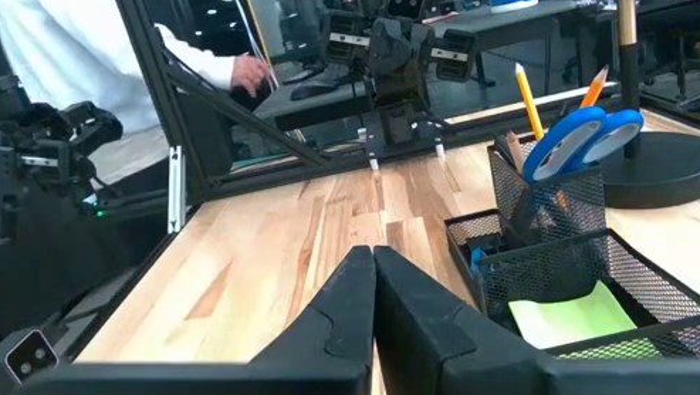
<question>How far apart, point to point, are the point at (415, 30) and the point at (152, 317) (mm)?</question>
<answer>433 mm</answer>
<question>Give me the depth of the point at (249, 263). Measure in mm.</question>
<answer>537 mm</answer>
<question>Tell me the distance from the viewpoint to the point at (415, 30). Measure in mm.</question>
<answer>541 mm</answer>
